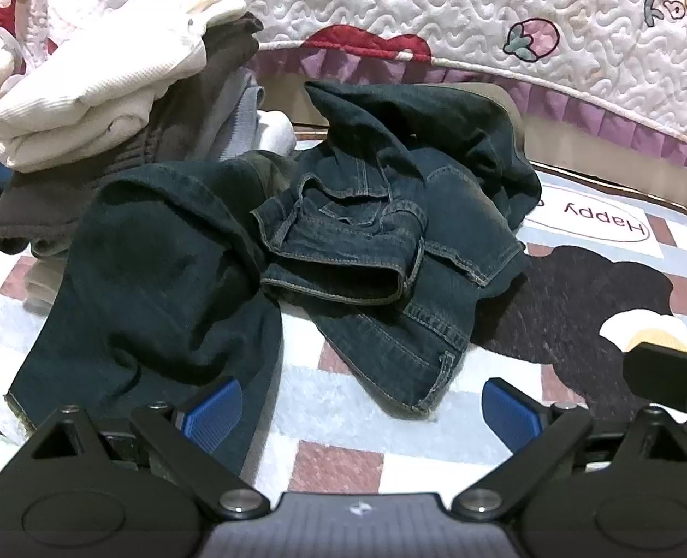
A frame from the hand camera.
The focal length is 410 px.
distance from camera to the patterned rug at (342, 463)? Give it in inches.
11.2
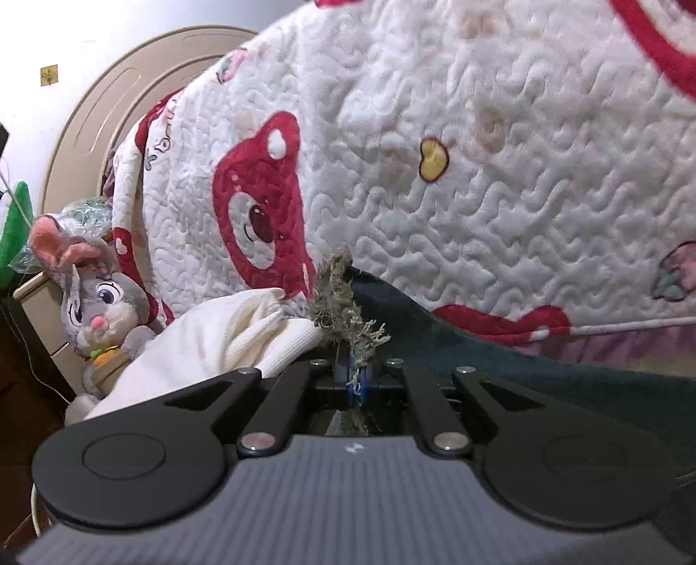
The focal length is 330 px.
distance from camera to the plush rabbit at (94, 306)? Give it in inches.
19.1
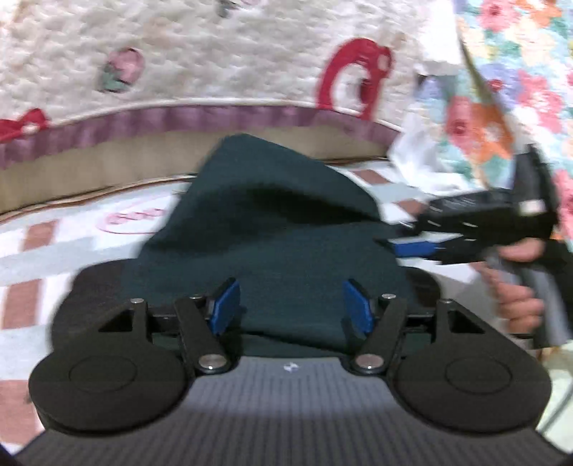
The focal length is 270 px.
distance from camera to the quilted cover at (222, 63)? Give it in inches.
13.6
